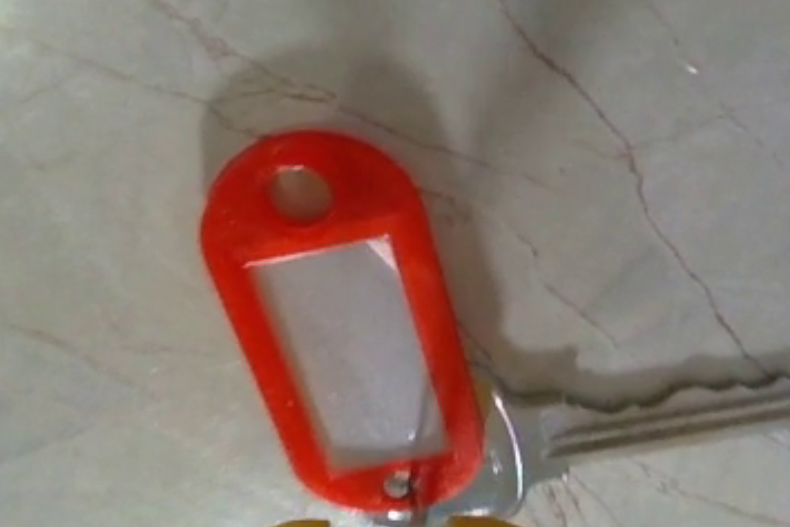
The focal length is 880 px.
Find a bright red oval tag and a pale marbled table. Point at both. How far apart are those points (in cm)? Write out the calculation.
Bright red oval tag: pixel (342, 313), depth ≈ 9.2 cm
Pale marbled table: pixel (7, 260), depth ≈ 8.8 cm
Gap across the image ≈ 3.4 cm
Depth gap = 9.2 − 8.8 = 0.4 cm
Total distance = √(gap across the image² + depth gap²) = √(3.4² + 0.4²) = 3.4 cm
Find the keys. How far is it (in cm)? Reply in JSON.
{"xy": [501, 447], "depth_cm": 10.3}
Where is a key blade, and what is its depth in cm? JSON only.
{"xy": [675, 414], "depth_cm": 9.9}
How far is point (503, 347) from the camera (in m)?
0.094
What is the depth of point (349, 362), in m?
0.095
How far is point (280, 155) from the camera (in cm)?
8.0
